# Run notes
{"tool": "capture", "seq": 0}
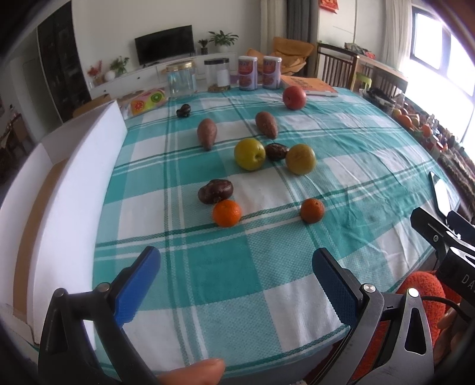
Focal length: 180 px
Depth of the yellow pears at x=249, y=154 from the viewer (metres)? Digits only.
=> 0.264
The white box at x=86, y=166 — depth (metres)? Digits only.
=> 0.217
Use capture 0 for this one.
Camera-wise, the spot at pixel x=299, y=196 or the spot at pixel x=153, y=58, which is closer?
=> spot at pixel x=299, y=196
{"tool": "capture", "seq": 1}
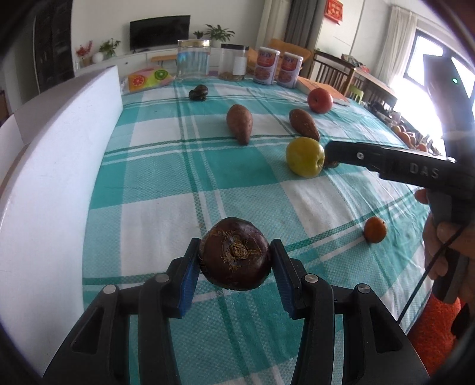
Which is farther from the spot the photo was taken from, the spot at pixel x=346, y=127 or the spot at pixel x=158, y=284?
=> spot at pixel x=346, y=127
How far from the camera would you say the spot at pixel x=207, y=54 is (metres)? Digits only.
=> 0.376
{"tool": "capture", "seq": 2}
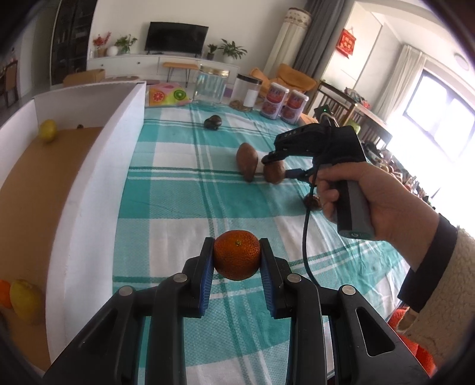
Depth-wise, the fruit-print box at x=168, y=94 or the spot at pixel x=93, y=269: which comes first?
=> spot at pixel x=93, y=269
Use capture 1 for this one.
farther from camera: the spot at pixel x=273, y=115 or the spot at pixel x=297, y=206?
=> spot at pixel x=273, y=115
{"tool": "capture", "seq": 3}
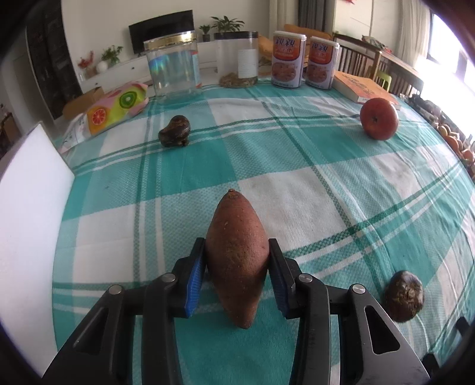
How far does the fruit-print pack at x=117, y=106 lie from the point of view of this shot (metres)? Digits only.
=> 0.237
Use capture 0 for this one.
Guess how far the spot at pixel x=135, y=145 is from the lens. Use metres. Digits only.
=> 0.362
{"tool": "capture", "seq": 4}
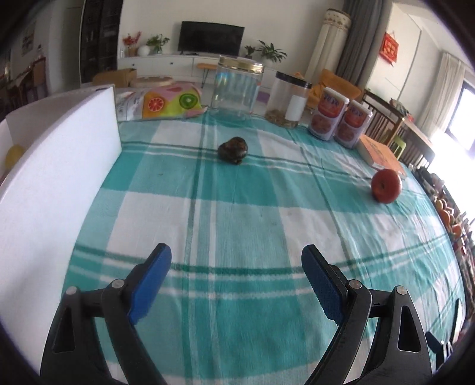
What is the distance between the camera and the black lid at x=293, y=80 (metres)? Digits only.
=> 0.311
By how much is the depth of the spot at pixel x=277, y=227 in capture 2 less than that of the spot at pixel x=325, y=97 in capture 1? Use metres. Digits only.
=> 0.092
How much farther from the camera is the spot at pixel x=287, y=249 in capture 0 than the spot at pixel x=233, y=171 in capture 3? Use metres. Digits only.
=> 0.028
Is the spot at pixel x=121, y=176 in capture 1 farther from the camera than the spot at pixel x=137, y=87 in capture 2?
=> No.
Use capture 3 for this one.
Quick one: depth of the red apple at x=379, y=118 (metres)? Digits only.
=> 0.183
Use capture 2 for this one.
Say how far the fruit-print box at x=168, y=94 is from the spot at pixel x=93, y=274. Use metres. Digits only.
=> 0.467
